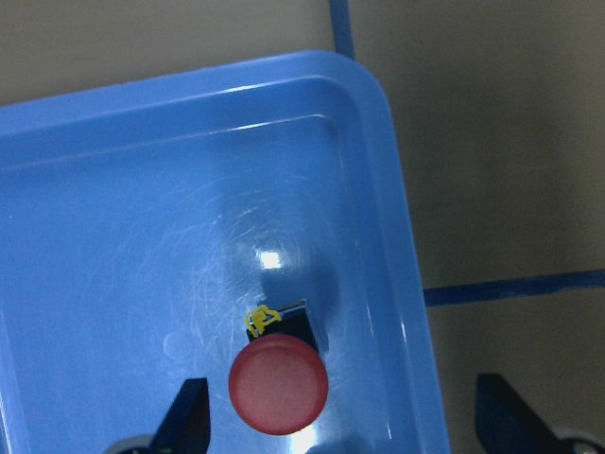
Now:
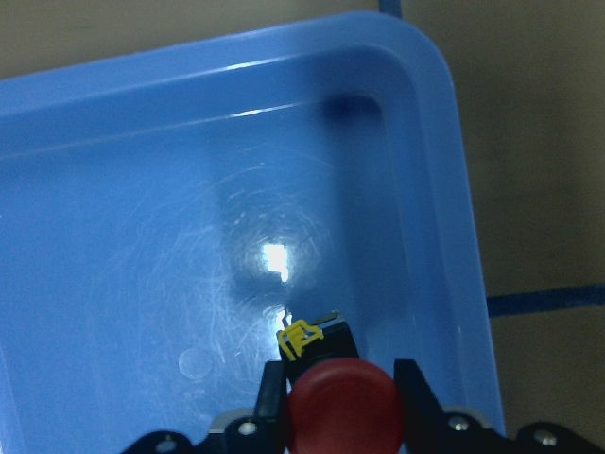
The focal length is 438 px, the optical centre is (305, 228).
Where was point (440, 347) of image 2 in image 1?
[386, 329]
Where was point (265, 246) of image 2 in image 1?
[238, 243]
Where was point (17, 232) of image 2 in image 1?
[22, 231]
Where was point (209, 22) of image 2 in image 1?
[192, 53]
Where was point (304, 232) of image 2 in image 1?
[273, 231]
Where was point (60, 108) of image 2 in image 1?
[64, 125]
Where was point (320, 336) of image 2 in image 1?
[279, 318]
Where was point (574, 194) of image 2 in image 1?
[499, 200]
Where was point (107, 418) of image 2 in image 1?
[99, 395]
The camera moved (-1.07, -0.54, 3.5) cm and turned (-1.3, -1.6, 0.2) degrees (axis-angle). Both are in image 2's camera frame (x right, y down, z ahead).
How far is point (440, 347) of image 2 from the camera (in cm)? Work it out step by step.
In image 1: (386, 329)
Lens distortion: small
Without the rotation = (386, 329) rotated by (1.3, 1.6, -0.2) degrees = (399, 319)
Shift in x = 399 - 440 = -41 px
Pixels from centre = 399 - 305 = 94 px
Depth = (focal length * move right - pixels from centre * move ahead) / shift = (438 * (-1.07) - 94 * 3.5) / (-41) = (-468.66 - 329) / (-41) = -797.66 / (-41) = 19.5 cm
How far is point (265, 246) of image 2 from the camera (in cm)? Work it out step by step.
In image 1: (238, 243)
Lens distortion: small
Without the rotation = (238, 243) rotated by (1.3, 1.6, -0.2) degrees = (251, 233)
Shift in x = 251 - 265 = -14 px
Pixels from centre = 251 - 305 = -54 px
Depth = (focal length * move right - pixels from centre * move ahead) / shift = (438 * (-1.07) - (-54) * 3.5) / (-14) = (-468.66 - (-189)) / (-14) = -279.66 / (-14) = 20.0 cm
